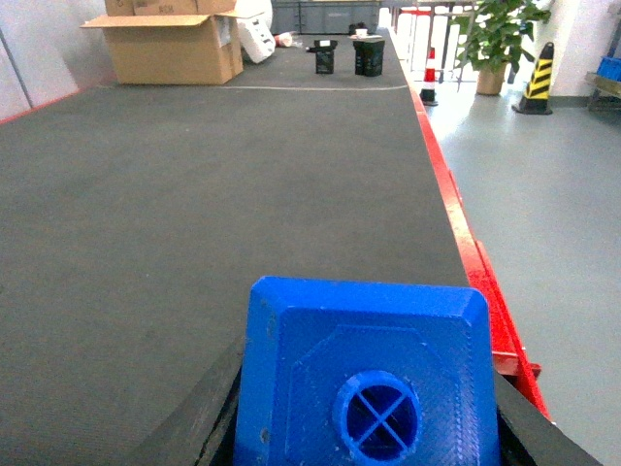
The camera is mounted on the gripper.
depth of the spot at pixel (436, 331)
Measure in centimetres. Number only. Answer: 6.7
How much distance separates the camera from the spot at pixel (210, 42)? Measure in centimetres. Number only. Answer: 143.9
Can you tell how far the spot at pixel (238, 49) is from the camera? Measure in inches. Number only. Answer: 65.7
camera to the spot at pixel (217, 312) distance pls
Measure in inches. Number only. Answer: 19.1
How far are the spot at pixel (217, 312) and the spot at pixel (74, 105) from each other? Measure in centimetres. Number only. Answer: 125.8
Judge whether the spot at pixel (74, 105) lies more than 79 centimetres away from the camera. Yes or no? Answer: yes
